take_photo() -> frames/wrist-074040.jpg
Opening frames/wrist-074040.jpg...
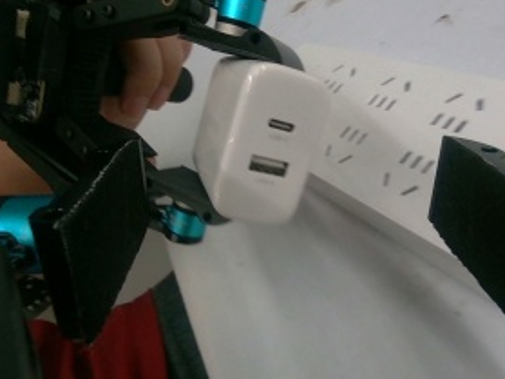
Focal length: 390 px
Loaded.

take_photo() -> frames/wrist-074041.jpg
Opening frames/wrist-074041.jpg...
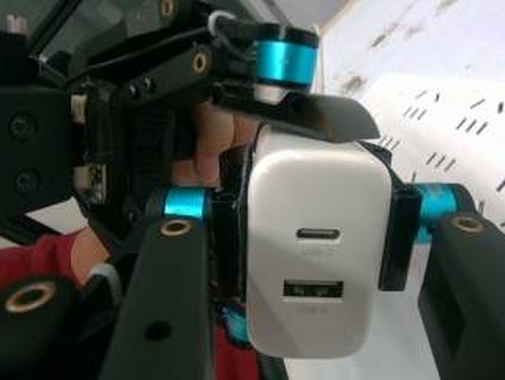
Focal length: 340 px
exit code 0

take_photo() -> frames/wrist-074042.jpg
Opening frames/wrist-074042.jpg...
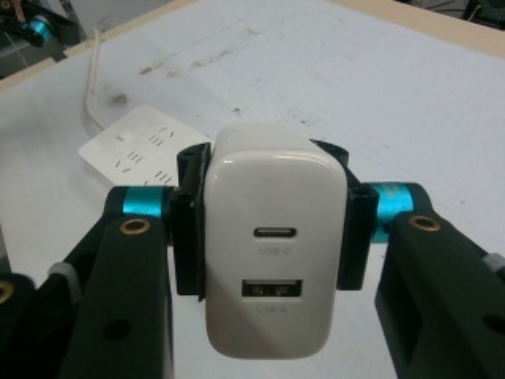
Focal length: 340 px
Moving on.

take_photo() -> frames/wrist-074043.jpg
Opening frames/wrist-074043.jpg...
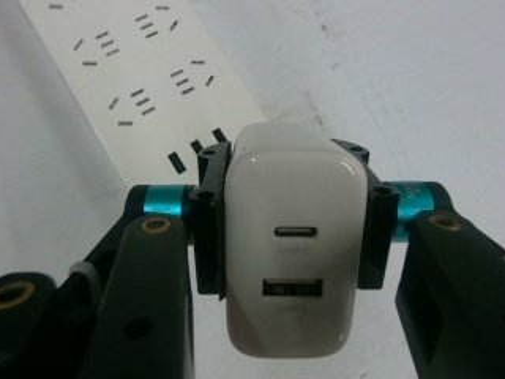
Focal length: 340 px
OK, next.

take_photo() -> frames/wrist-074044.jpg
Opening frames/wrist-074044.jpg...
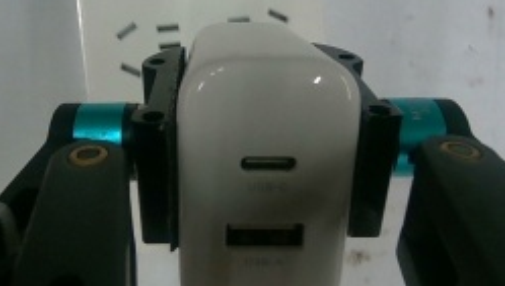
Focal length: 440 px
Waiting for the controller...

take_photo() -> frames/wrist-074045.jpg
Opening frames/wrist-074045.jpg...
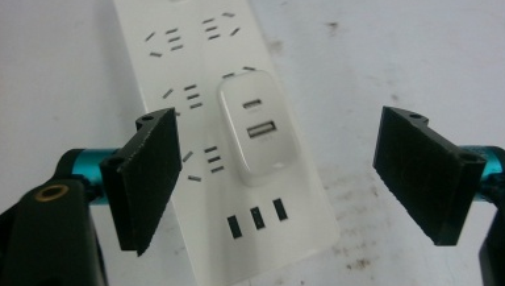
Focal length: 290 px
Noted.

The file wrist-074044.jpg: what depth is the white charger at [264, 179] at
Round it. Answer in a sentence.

Measured from the camera, the white charger at [264, 179] is 9 centimetres away.

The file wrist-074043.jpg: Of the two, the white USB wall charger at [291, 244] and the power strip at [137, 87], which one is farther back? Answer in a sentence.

When the white USB wall charger at [291, 244] and the power strip at [137, 87] are compared by camera distance, the farther is the power strip.

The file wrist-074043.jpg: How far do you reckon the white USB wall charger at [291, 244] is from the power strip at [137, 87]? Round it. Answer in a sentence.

The estimated distance from the power strip at [137, 87] to the white USB wall charger at [291, 244] is 15 centimetres.

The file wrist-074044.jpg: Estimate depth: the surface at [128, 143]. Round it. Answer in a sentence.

The distance between the lens and the surface at [128, 143] is 9 centimetres.

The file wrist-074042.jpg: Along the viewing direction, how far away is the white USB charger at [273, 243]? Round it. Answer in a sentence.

The white USB charger at [273, 243] sits 9 centimetres from the camera.

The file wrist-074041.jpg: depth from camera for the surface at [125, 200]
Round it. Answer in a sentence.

The image puts the surface at [125, 200] at a depth of 14 centimetres.

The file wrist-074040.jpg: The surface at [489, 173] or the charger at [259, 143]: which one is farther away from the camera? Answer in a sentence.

Of the surface at [489, 173] and the charger at [259, 143], the camera is farther from the charger at [259, 143].

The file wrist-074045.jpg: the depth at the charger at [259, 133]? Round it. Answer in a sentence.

Seen from the camera, the charger at [259, 133] lies at a depth of 18 centimetres.

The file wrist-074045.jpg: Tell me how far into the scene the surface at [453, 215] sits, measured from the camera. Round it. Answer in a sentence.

The surface at [453, 215] has a depth from the camera of 8 centimetres.

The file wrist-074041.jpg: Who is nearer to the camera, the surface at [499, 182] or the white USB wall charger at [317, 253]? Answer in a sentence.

For the surface at [499, 182] versus the white USB wall charger at [317, 253], closer to the camera is the white USB wall charger at [317, 253].

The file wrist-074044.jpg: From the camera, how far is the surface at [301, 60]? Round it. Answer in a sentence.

The camera is separated from the surface at [301, 60] by 8 centimetres.

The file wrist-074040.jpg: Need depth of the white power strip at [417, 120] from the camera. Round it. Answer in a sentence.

Seen from the camera, the white power strip at [417, 120] lies at a depth of 20 centimetres.

